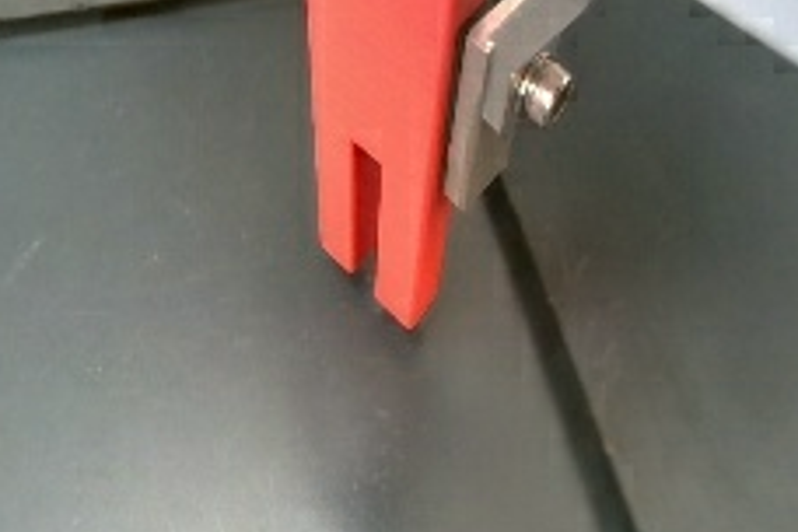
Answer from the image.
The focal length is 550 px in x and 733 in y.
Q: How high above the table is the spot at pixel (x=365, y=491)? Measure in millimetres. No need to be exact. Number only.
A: 0
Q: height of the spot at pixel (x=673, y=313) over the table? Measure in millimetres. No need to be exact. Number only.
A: 34
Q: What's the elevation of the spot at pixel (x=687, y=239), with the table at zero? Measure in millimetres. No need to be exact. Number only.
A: 42
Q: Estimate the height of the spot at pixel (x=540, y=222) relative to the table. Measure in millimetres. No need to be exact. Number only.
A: 16
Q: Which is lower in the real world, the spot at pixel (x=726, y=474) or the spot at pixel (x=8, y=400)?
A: spot at pixel (x=8, y=400)
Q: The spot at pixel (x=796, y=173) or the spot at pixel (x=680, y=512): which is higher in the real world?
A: spot at pixel (x=796, y=173)
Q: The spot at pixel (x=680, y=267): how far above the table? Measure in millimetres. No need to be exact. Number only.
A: 39
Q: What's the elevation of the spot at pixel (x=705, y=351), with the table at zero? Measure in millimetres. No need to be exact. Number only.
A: 36
